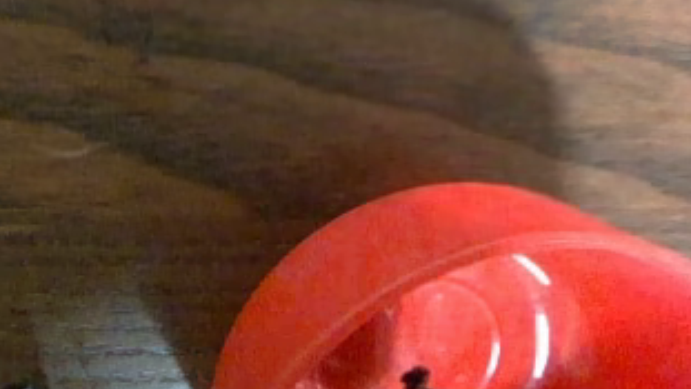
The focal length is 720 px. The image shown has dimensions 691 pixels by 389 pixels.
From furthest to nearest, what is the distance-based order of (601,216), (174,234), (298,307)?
(601,216), (174,234), (298,307)

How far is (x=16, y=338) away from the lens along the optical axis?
9.3 centimetres

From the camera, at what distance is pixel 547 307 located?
0.109 metres

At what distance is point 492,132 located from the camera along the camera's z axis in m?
0.112

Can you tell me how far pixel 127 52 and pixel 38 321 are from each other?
38 millimetres

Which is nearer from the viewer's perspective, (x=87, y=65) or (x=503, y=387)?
(x=87, y=65)

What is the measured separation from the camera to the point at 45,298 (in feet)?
0.305

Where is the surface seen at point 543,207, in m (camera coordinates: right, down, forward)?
(0.021, 0.001, 0.083)

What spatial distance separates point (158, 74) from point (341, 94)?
1.01 inches

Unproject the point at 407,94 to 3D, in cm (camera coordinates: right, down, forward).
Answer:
(0.8, -1.4, 10.6)

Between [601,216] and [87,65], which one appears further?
[601,216]

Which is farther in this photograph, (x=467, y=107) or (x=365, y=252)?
(x=467, y=107)

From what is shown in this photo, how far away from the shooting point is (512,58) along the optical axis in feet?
0.363

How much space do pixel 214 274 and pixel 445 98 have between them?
0.137ft

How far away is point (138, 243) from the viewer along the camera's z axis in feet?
0.315

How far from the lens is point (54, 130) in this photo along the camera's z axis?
0.292ft

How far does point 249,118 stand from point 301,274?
0.086 feet

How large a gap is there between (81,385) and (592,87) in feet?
0.288

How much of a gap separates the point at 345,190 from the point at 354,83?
1.5cm

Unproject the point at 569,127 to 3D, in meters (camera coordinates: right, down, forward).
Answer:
(0.034, -0.010, 0.117)

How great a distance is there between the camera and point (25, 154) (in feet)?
0.290

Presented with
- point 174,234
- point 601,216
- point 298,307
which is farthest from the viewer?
point 601,216

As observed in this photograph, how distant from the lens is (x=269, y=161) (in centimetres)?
10.1
